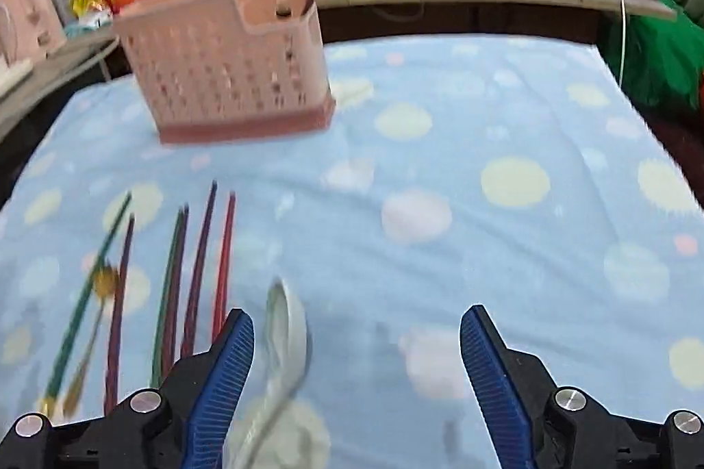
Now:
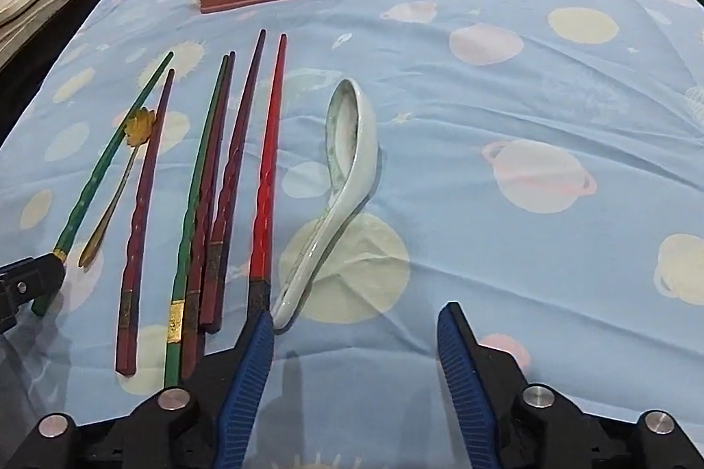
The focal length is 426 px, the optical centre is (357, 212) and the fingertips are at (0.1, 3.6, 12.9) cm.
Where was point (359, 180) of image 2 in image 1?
[291, 373]
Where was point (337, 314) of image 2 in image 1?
out of view
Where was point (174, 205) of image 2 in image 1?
[140, 370]
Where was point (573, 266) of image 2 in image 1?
[468, 451]
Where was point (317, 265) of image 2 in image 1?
[258, 442]
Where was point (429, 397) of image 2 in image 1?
out of view
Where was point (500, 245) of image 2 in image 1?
[407, 433]
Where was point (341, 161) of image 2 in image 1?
[277, 349]
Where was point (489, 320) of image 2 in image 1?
out of view
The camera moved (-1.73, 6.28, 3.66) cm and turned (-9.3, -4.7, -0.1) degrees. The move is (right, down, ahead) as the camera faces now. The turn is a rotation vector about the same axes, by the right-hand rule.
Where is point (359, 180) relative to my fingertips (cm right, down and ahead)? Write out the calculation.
Match in image 1: (291, 373)
Lens distortion: too large to triangulate
Depth by eye ≈ 18.5 cm
Right of the camera = (x − centre x) × depth ÷ focal length = (359 − 357) × 18.5 ÷ 426 = 0.1 cm
Down from the camera = (y − centre y) × depth ÷ focal length = (180 − 212) × 18.5 ÷ 426 = -1.4 cm
From the fingertips = (right, down, depth) − fingertips = (0.1, -1.4, 18.5) − (0.1, 3.6, 12.9) = (0.0, -5.0, 5.6) cm
Between the fingers? no
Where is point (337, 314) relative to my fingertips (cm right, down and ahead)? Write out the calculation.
Match in image 1: out of view, so can't triangulate
Depth by eye ≈ 15.6 cm
Right of the camera = (x − centre x) × depth ÷ focal length = (337 − 357) × 15.6 ÷ 426 = -0.7 cm
Down from the camera = (y − centre y) × depth ÷ focal length = (314 − 212) × 15.6 ÷ 426 = 3.7 cm
From the fingertips = (right, down, depth) − fingertips = (-0.7, 3.7, 15.6) − (0.1, 3.6, 12.9) = (-0.8, 0.1, 2.7) cm
Between the fingers? no
